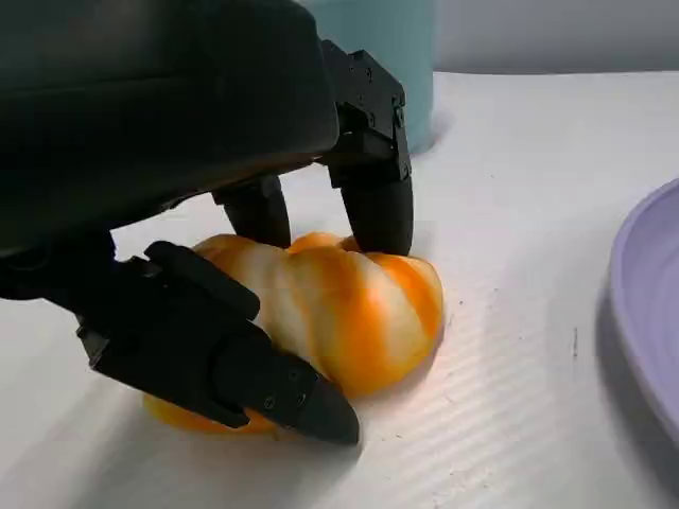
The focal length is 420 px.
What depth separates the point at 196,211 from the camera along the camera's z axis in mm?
250

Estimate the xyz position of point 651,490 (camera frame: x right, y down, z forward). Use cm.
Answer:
(7.6, 5.8, 10.2)

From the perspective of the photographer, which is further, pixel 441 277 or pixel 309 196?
pixel 309 196

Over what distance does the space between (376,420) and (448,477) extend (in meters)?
0.027

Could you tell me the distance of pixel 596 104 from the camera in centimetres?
25.4

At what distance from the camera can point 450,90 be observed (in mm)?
314

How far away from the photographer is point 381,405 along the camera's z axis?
134 millimetres

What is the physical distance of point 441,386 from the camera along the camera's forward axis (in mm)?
134

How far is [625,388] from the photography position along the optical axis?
122 mm

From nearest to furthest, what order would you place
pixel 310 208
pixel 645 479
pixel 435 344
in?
pixel 645 479 < pixel 435 344 < pixel 310 208

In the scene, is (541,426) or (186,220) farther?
(186,220)

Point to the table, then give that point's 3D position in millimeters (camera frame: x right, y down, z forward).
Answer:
(530, 212), at (84, -20, 189)

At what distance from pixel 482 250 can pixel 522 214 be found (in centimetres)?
3.0

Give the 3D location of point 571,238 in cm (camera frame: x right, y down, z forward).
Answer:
(9.3, -0.7, 17.1)

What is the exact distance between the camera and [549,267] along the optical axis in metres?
0.162

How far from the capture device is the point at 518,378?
0.429 ft

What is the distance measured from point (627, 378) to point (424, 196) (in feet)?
0.398

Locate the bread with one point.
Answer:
(350, 308)

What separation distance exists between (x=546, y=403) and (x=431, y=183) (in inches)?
5.14
